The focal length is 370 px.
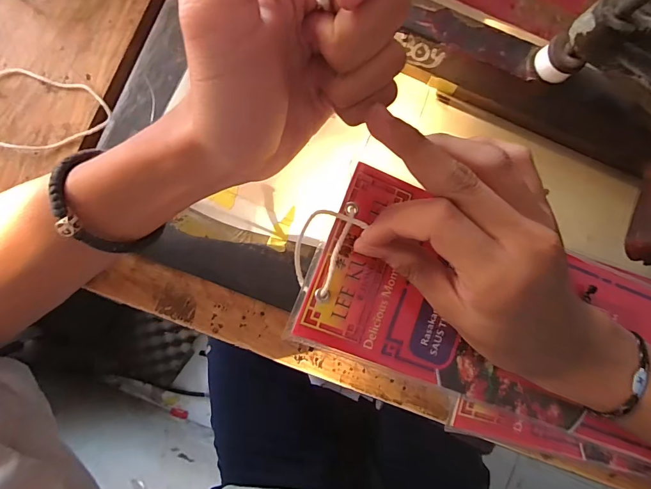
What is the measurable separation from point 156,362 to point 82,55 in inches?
37.82

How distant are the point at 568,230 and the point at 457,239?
185mm

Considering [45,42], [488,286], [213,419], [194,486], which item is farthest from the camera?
[194,486]

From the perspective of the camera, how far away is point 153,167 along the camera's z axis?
0.542ft

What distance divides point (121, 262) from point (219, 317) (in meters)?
0.077

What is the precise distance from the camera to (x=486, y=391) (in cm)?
22.4

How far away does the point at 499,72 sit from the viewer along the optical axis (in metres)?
0.231

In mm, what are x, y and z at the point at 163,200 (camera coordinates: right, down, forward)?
(-78, -21, 180)

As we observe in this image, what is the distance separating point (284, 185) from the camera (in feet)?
0.882

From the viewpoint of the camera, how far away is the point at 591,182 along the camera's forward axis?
0.906 ft

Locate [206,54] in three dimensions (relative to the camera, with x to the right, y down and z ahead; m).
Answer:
(-0.038, -0.060, 0.117)

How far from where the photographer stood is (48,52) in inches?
10.51

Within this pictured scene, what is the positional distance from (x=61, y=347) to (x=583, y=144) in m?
1.092

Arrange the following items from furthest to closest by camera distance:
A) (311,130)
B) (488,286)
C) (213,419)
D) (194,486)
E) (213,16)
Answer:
(194,486) → (213,419) → (311,130) → (488,286) → (213,16)

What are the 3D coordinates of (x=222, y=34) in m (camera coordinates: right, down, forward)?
(-0.031, -0.064, 0.114)

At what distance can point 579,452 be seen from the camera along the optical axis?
237 mm

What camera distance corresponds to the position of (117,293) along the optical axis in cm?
25.8

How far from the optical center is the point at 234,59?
0.120m

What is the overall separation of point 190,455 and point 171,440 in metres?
0.081

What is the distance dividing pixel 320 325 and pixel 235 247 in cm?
9.3

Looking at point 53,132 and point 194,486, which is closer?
point 53,132

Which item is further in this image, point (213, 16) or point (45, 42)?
point (45, 42)

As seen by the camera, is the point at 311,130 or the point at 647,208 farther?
the point at 647,208
